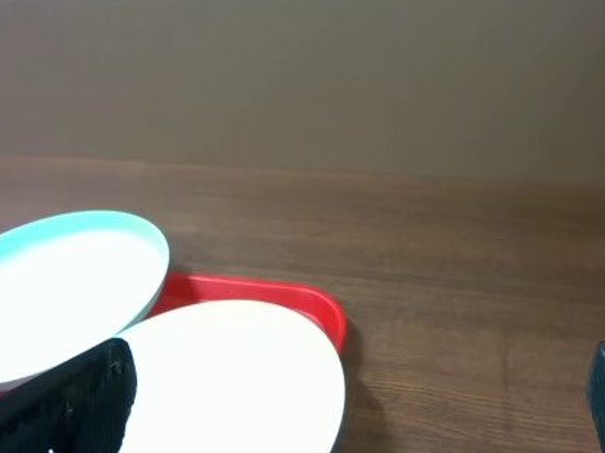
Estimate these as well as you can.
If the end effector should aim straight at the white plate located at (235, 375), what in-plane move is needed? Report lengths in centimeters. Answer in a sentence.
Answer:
In the wrist camera view, aligning the jaws with the white plate located at (235, 375) takes a move of 8.5 centimeters to the left and 17.1 centimeters down.
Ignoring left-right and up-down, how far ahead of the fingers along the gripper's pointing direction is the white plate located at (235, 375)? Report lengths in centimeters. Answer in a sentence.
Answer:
To be level with the white plate located at (235, 375), the gripper must still advance 16.1 centimeters.
